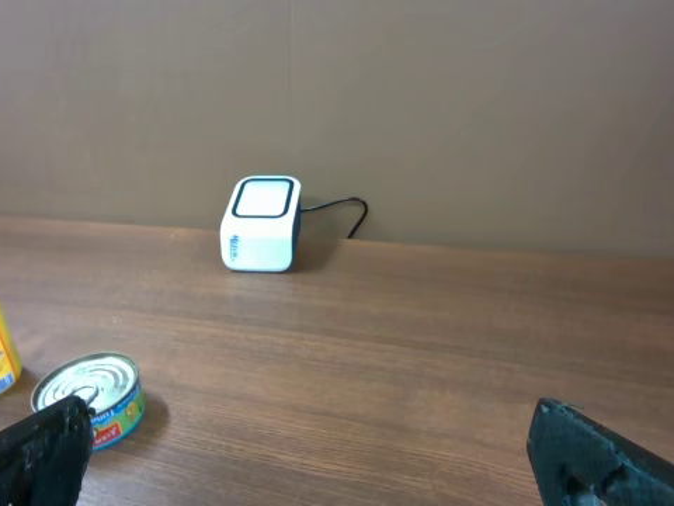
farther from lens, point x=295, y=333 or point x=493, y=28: Point x=493, y=28.
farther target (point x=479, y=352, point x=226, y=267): Point x=226, y=267.
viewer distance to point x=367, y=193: 0.64 m.
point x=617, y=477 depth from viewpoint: 0.07 m.
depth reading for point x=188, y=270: 0.57 m.
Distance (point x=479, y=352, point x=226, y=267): 0.32 m.
